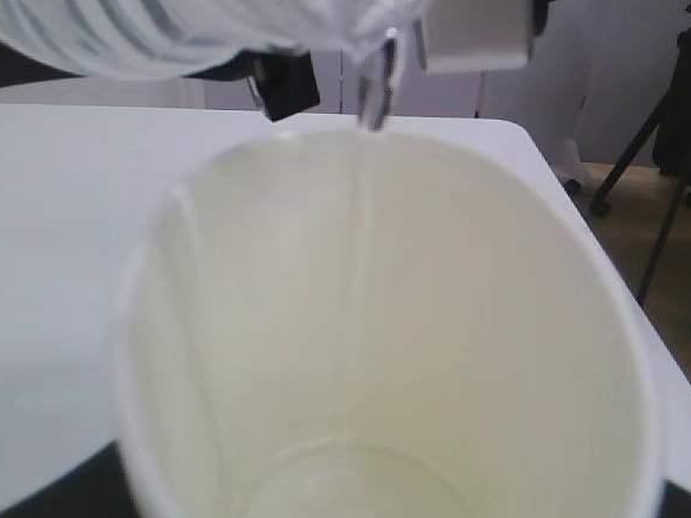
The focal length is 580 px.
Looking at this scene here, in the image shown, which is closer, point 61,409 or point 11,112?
point 61,409

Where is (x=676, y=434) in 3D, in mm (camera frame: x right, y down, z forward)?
(151, 80, 271)

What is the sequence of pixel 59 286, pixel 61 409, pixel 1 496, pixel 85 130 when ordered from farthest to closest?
pixel 85 130
pixel 59 286
pixel 61 409
pixel 1 496

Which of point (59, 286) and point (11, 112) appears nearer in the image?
point (59, 286)

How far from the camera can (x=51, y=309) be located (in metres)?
0.328

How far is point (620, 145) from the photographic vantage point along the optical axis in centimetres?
220.7

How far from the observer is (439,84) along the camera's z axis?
6.098ft

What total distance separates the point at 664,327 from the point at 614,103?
0.898 m

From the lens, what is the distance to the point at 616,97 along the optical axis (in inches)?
82.11

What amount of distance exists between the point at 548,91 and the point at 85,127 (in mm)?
1806

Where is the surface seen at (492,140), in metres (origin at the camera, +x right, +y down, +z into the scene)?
(0.137, -0.110, 0.541)

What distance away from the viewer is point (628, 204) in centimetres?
212.6

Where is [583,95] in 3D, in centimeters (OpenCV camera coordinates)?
(83.7, -57.5, 205.0)

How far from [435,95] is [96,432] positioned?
177.1cm

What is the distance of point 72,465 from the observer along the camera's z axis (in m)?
0.248

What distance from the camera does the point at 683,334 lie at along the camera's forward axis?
62.35 inches

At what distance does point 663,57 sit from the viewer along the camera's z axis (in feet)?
6.633

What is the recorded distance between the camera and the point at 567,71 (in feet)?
6.502

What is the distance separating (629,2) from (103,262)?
2040 mm

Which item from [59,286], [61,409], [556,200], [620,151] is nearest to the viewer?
[61,409]

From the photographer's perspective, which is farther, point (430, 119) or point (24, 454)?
point (430, 119)

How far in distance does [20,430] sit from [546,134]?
6.952ft

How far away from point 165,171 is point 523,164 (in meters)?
0.301
